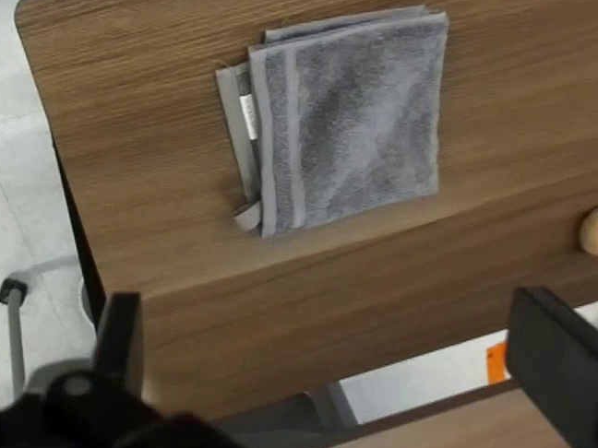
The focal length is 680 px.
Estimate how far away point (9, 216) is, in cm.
133.5
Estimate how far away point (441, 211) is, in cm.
64.0
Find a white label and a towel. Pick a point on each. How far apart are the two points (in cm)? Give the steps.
White label: pixel (245, 100), depth ~ 56.9 cm
Towel: pixel (348, 79), depth ~ 56.6 cm
Gap in the image plane ~ 8.7 cm
Depth gap = 56.9 - 56.6 = 0.3 cm
Distance = sqrt(gap in the image plane**2 + depth gap**2) = sqrt(8.7**2 + 0.3**2) = 8.7 cm
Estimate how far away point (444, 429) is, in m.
0.584
